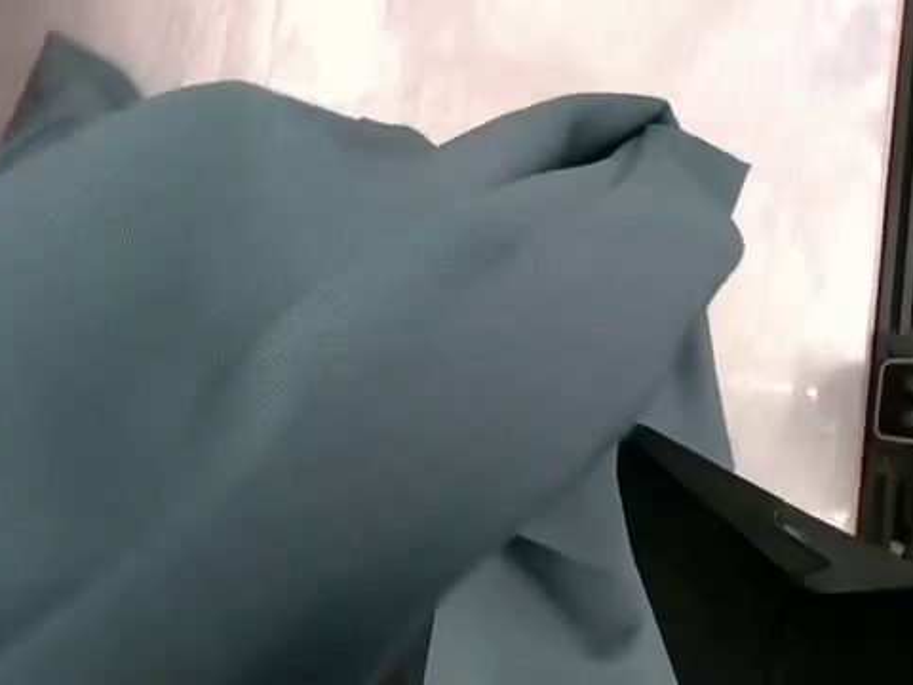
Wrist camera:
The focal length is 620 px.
Is 18 centimetres more than the distance from the fingertips to the cloth at (137, 314)? -> yes
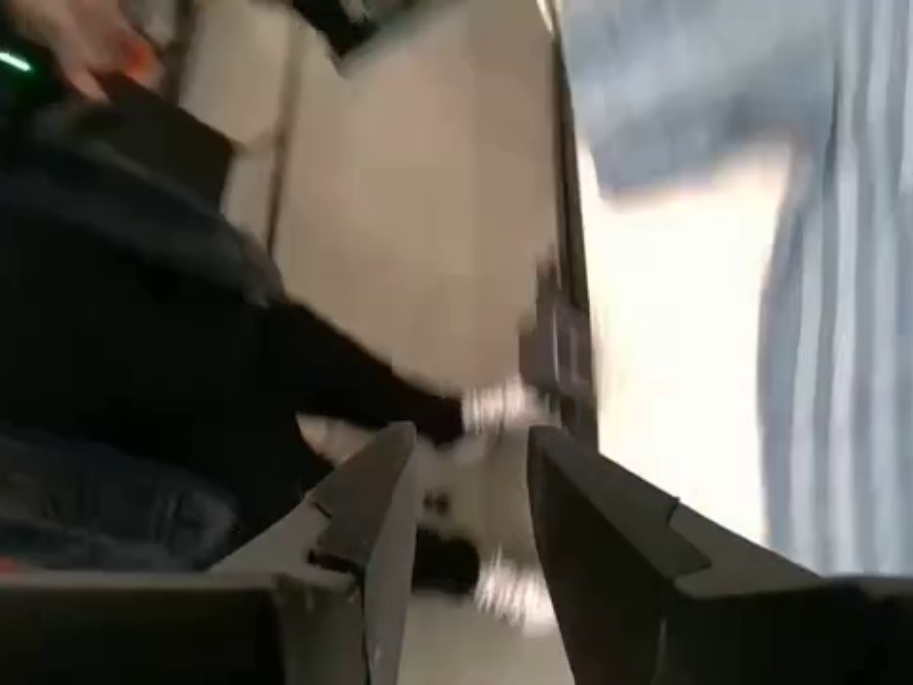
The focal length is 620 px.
Is 16 centimetres more than the distance from the fingertips to the cloth at (883, 107)? -> no
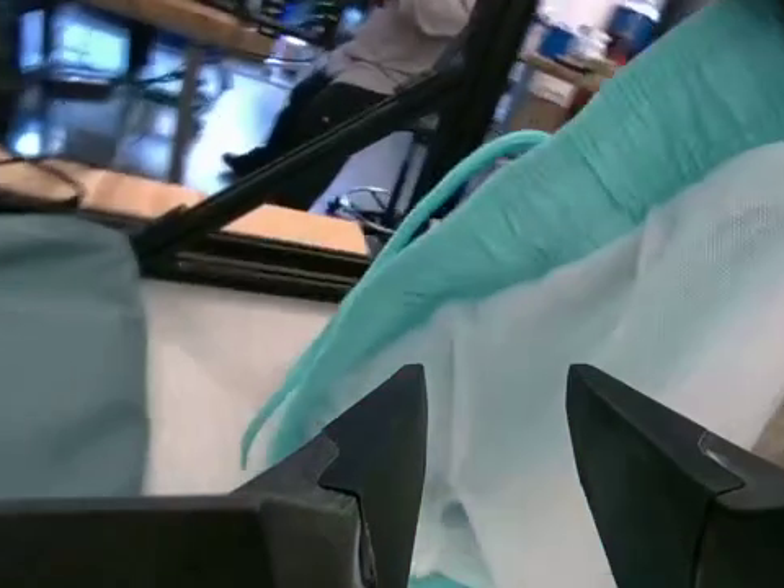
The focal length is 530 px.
Is 61 centimetres more than the distance from the fingertips to the teal cloth at (30, 268)? -> yes
